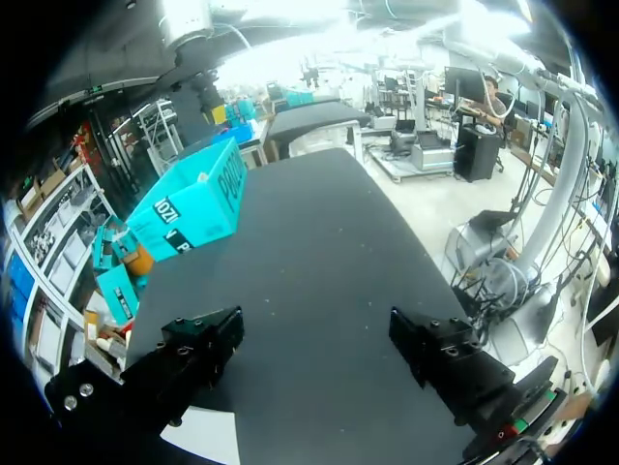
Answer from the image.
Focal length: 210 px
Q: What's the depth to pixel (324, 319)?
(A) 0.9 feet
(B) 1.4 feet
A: (A) 0.9 feet
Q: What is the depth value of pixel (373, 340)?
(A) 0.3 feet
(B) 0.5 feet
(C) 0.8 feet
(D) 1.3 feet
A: (C) 0.8 feet
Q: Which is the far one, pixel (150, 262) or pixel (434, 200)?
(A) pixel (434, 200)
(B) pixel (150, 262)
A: (A) pixel (434, 200)
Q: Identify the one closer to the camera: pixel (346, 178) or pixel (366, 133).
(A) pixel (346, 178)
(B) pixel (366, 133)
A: (A) pixel (346, 178)
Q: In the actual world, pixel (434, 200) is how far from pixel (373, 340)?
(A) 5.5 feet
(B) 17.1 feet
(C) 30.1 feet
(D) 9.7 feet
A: (A) 5.5 feet
